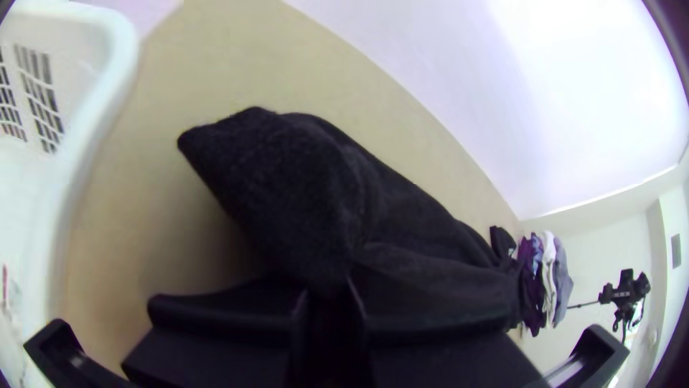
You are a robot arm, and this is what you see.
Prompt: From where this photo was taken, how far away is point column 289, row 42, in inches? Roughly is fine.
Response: approx. 7 in

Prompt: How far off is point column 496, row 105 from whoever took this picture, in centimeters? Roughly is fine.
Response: approx. 42 cm

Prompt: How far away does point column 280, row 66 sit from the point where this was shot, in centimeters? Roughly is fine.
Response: approx. 17 cm

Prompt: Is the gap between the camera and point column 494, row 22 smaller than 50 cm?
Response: yes

